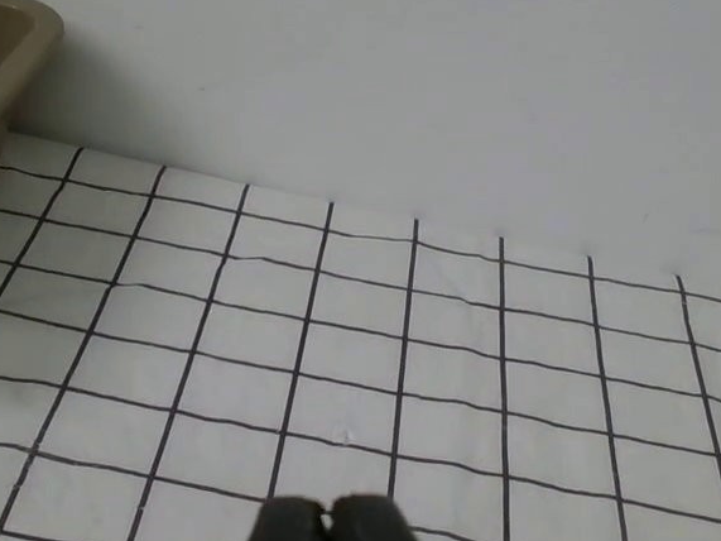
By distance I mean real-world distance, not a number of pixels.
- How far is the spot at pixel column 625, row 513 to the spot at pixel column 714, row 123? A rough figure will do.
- ~21 centimetres
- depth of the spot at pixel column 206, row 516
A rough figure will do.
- ~44 centimetres
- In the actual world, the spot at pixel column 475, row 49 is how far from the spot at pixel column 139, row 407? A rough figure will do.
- ~25 centimetres
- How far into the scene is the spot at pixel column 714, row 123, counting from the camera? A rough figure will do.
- ~59 centimetres
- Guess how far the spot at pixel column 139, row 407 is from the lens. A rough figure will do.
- ~48 centimetres
